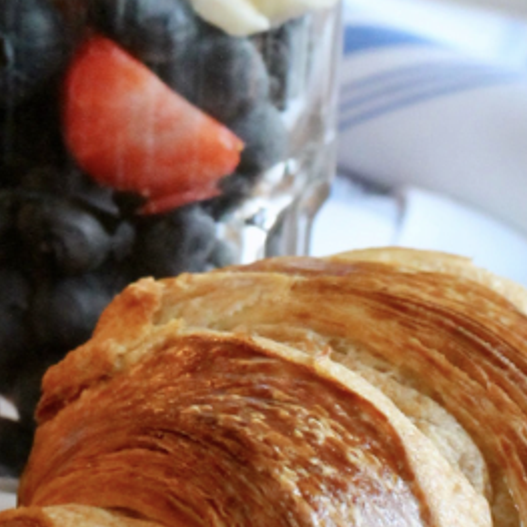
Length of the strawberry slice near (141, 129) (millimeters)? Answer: About 30 mm
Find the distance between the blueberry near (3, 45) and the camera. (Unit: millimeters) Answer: About 394 mm
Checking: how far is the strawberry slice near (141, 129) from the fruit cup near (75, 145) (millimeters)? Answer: About 11 mm
